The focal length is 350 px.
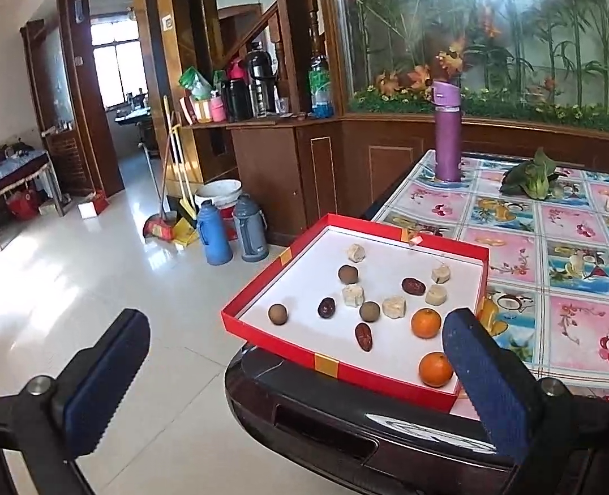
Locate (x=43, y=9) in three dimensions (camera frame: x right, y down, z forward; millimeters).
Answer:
(-3198, -2798, 2560)

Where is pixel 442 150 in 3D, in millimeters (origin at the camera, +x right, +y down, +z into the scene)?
(313, -213, 720)

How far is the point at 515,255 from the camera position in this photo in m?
0.467

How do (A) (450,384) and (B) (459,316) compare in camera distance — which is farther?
(A) (450,384)

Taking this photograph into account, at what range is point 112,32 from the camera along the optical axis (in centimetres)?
417.8

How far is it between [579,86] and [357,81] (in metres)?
1.127

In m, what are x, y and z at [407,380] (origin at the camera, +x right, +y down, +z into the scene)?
(0.100, 0.131, 0.311)

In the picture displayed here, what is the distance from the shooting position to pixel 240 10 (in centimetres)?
469.3

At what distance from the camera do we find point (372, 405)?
0.294 meters

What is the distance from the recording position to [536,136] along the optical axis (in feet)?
4.011

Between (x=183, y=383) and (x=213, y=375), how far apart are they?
124 millimetres

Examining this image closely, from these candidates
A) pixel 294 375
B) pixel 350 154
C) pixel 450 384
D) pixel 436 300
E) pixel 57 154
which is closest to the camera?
pixel 450 384

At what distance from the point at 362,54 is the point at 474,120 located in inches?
25.00

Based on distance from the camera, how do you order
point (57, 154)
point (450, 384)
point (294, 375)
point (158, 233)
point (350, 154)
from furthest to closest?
point (57, 154) → point (158, 233) → point (350, 154) → point (294, 375) → point (450, 384)

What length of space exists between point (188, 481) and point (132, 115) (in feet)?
14.338

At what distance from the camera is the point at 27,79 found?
3.186 meters

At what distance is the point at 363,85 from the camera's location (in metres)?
1.593

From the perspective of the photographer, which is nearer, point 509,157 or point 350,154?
point 509,157

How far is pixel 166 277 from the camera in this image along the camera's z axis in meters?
1.895

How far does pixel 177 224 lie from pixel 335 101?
1.377 m

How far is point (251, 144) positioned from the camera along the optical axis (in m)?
1.796

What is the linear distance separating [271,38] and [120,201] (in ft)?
7.561

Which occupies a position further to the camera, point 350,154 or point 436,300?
point 350,154
